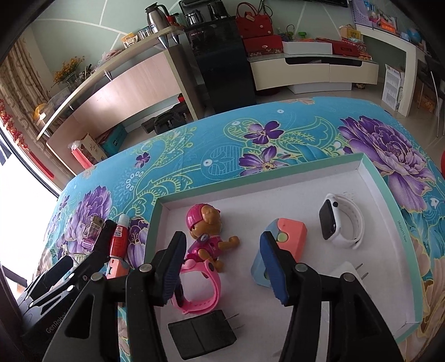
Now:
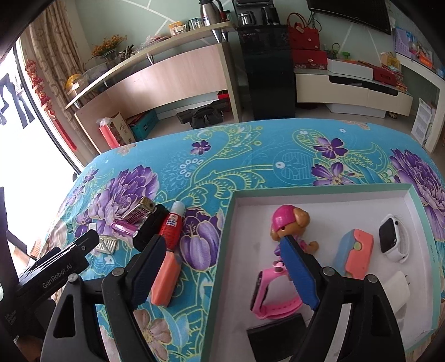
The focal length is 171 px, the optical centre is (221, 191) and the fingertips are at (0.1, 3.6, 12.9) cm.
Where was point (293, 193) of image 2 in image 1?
[211, 189]
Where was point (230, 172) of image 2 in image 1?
[163, 179]
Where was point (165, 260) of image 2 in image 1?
[113, 267]
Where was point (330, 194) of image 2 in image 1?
[256, 183]
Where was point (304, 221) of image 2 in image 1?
[210, 218]
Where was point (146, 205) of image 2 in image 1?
[96, 222]
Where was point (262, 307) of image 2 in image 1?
[183, 303]
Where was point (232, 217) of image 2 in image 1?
[159, 222]
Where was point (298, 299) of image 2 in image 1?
[214, 295]
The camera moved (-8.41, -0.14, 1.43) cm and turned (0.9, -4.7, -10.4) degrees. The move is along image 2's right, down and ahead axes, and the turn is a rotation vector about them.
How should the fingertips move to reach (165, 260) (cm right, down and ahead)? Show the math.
Match in image 1: (113, 267)
Lens distortion: too large to triangulate
Estimated depth ≈ 18.2 cm
Right of the camera ≈ -6.6 cm
Down from the camera ≈ 8.2 cm
From the fingertips = (right, down, depth) − fingertips = (-6.6, 8.2, 18.2) − (0.1, 3.6, 12.9) = (-6.7, 4.6, 5.3) cm
Would the fingertips close on that exact spot? no
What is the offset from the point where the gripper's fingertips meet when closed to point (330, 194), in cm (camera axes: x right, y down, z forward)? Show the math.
Match in image 1: (256, 183)
Lens distortion: too large to triangulate
Estimated depth ≈ 18.6 cm
Right of the camera ≈ 13.9 cm
Down from the camera ≈ 0.4 cm
From the fingertips = (right, down, depth) − fingertips = (13.9, 0.4, 18.6) − (0.1, 3.6, 12.9) = (13.8, -3.2, 5.7) cm
Would the fingertips close on that exact spot? no
